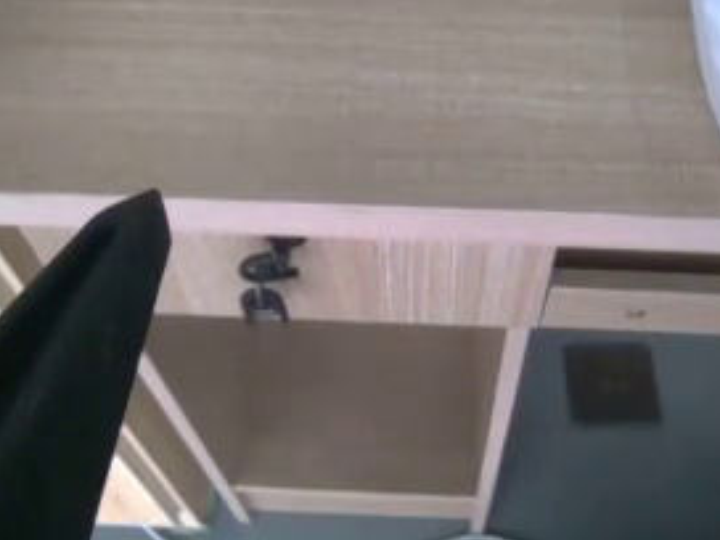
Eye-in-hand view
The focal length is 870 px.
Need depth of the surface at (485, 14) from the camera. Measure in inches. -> About 17.7 in.
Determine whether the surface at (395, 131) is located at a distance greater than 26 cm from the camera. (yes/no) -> Yes.
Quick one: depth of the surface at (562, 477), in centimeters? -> About 99.3 cm.
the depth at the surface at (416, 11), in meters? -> About 0.452 m.
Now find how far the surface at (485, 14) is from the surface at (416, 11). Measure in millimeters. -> About 36 mm.
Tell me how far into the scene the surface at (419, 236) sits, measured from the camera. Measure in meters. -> About 0.399 m.
